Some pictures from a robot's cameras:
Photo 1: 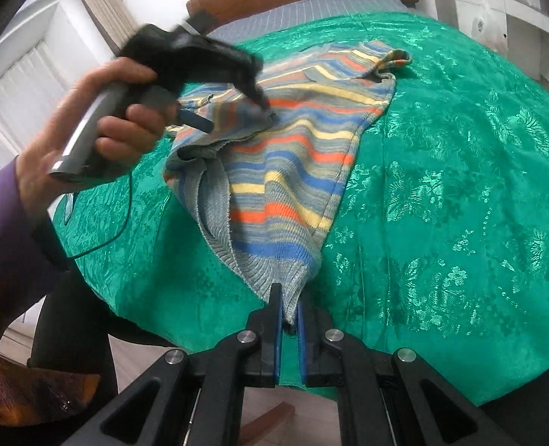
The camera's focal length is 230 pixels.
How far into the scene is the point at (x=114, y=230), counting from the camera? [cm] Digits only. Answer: 29.6
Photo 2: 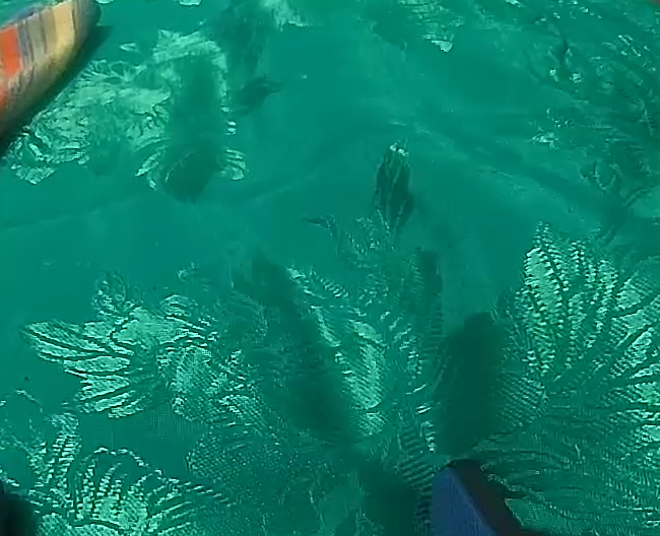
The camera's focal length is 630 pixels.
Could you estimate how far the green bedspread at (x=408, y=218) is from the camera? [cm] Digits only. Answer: 14.1
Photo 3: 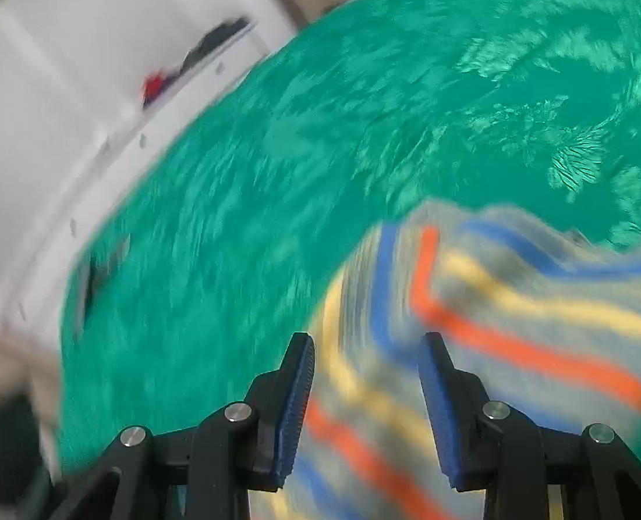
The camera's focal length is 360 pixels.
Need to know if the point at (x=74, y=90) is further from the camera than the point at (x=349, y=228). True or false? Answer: true
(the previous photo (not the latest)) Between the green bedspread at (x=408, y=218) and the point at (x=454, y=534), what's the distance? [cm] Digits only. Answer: 7.4
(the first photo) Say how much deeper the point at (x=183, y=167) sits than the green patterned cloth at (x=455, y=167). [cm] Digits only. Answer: 9.4
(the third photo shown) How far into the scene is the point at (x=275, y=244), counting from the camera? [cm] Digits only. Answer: 30.8
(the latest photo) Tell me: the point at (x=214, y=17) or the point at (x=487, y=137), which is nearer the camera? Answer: point at (x=487, y=137)
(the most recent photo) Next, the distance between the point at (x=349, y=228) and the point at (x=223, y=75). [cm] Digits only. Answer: 191.2
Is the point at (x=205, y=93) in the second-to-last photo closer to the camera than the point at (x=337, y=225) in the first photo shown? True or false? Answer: false
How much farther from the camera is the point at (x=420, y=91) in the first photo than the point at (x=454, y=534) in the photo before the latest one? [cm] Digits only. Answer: 12.0
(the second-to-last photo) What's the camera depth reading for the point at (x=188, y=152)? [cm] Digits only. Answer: 17.4
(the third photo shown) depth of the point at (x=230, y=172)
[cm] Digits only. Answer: 46.4
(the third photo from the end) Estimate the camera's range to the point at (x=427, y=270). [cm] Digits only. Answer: 12.0
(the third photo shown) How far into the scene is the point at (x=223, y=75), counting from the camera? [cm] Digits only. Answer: 177.9
